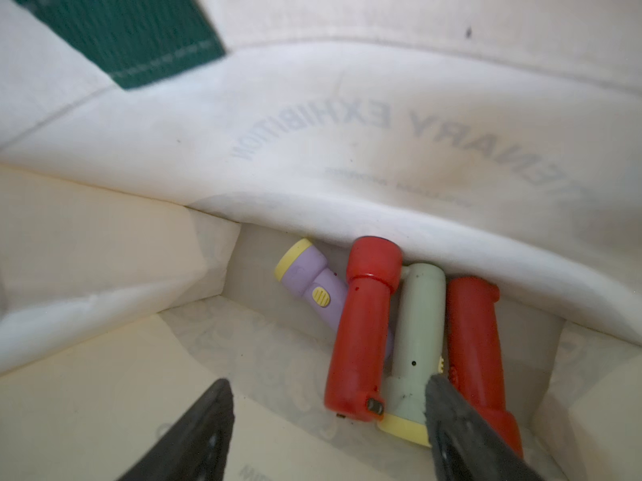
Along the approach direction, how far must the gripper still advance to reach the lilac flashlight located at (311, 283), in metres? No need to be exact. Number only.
0.13
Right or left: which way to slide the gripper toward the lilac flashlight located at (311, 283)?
left
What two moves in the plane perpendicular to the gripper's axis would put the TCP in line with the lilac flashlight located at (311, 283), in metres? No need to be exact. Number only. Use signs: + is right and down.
(-0.02, 0.05)
